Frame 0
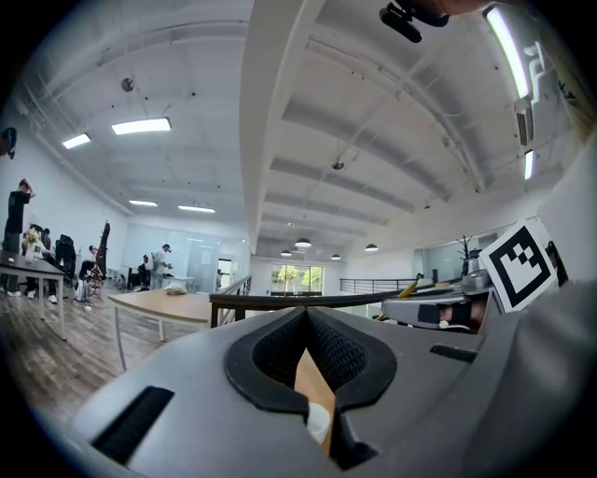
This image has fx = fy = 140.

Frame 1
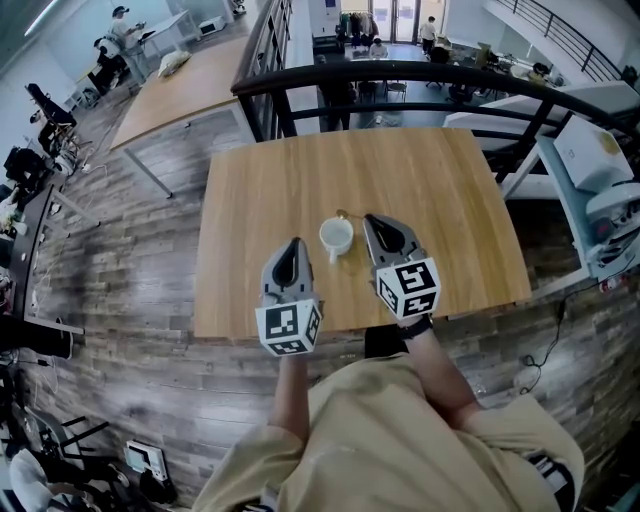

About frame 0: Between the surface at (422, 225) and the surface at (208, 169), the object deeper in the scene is the surface at (422, 225).
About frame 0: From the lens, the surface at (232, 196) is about 4.54 m away.
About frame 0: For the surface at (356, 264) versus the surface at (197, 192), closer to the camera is the surface at (197, 192).
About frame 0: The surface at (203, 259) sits 4.38 m from the camera.
